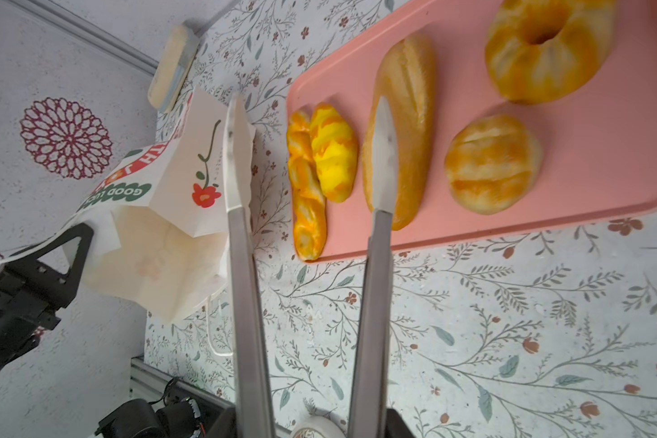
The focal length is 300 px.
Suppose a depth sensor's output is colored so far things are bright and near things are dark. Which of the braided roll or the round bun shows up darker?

the round bun

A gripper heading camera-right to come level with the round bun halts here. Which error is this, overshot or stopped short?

stopped short

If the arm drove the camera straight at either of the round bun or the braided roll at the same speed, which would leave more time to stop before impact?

the braided roll

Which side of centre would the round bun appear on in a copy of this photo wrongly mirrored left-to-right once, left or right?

left

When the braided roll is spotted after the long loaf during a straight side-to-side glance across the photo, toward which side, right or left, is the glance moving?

left

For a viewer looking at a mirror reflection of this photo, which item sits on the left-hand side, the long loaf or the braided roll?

the long loaf

